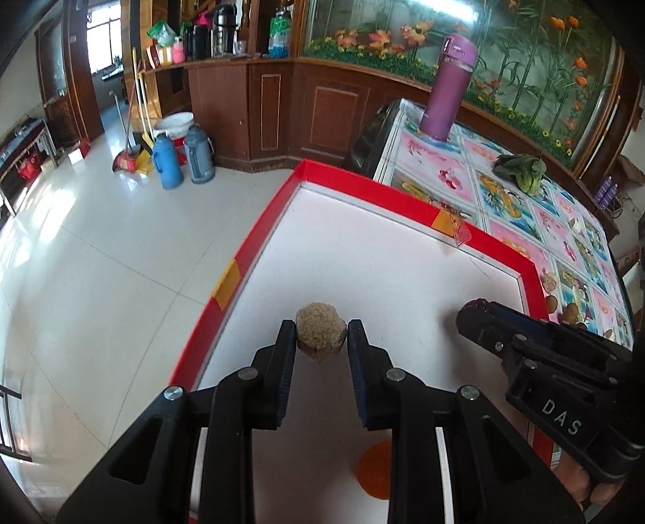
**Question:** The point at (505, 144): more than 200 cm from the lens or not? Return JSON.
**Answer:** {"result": false}

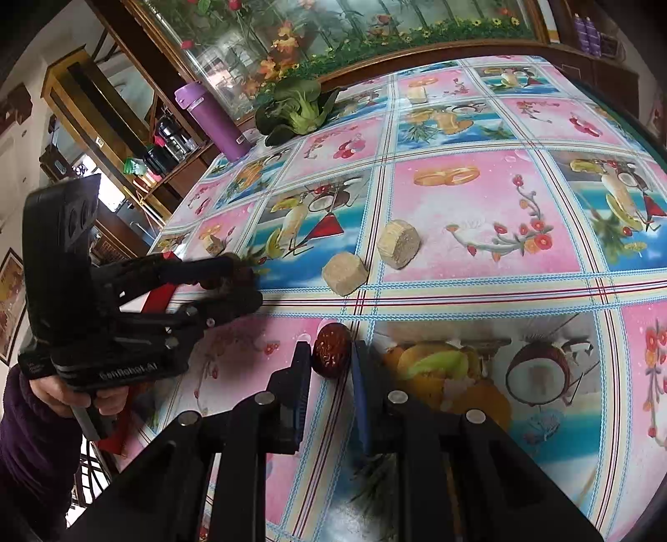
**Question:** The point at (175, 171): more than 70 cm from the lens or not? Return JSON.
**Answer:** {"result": true}

